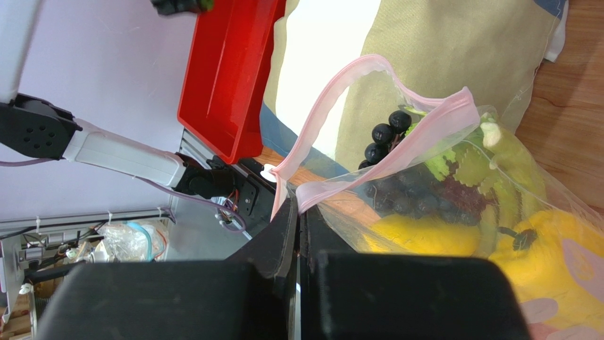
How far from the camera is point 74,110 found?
71.3 centimetres

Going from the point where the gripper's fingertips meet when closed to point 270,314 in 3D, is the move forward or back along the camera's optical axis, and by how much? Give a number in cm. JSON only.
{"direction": "back", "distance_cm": 9.4}

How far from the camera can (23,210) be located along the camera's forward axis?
73.5 cm

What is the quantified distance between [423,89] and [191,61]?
0.63 m

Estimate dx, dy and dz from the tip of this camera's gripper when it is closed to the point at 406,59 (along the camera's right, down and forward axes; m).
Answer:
(0.096, -0.113, 0.116)

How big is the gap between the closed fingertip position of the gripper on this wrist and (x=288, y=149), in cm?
33.3

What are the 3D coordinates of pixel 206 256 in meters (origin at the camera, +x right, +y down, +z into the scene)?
(-0.248, 0.237, 0.820)

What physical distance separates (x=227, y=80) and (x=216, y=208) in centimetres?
32.1

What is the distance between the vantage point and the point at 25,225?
74.1cm

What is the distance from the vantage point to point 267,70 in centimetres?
54.9

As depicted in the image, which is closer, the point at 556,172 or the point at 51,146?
the point at 556,172

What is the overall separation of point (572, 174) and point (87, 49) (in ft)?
2.88

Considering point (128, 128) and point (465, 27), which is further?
point (128, 128)

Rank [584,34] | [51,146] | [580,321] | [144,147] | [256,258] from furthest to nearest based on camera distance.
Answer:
[144,147]
[51,146]
[584,34]
[580,321]
[256,258]

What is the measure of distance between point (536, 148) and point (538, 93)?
58mm

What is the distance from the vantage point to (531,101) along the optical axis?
323 mm

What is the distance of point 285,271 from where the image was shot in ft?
0.23

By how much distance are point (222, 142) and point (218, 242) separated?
26.7 cm

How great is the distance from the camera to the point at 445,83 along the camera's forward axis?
0.859 feet

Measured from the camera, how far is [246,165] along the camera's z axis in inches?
27.36

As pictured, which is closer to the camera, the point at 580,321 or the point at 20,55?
the point at 580,321

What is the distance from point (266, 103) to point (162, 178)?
0.26m

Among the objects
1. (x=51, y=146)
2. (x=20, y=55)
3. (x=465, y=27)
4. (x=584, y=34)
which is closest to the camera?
(x=465, y=27)

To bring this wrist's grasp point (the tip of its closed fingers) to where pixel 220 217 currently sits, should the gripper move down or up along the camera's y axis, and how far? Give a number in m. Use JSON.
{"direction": "down", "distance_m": 0.104}

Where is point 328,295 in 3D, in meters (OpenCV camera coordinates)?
(0.003, 0.014, 0.033)

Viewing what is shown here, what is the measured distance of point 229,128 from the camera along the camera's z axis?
0.74m

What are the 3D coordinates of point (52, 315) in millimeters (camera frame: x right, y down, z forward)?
(-25, 15, 31)
